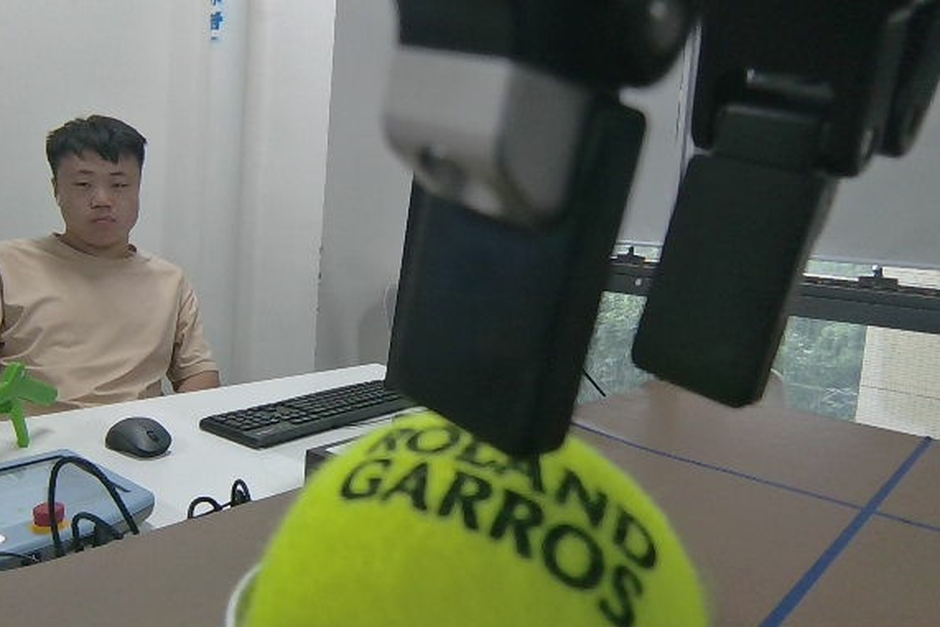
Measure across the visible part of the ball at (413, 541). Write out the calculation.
Physical size ≈ 5.9 cm
Edge pixels: (270, 541), (679, 541)
Apparent size = 679 - 270 = 409 px
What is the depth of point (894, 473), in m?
0.887
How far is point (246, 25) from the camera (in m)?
2.472
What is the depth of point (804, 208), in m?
0.130
